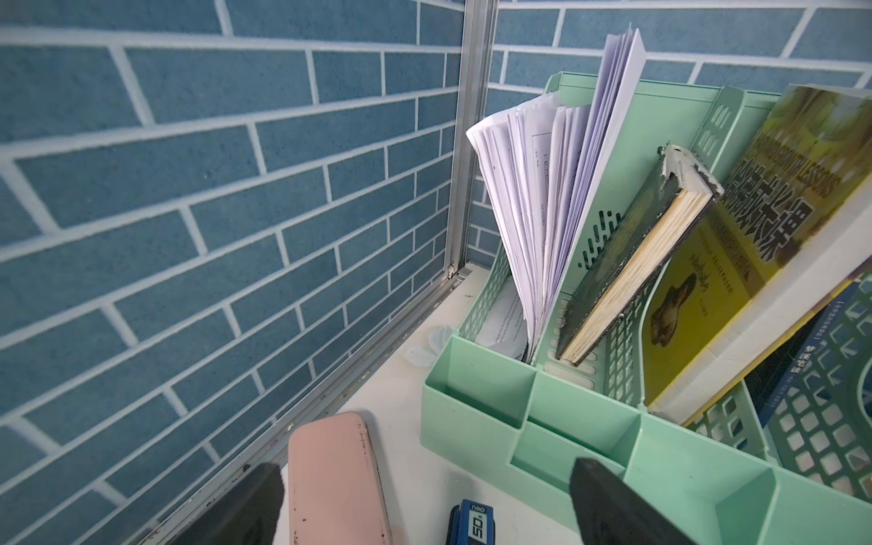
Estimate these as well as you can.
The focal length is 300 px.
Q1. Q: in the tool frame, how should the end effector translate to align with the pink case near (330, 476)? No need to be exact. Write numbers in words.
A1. left: eight centimetres, then down: sixteen centimetres

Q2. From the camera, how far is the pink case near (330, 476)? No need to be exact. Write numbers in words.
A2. twenty-six centimetres

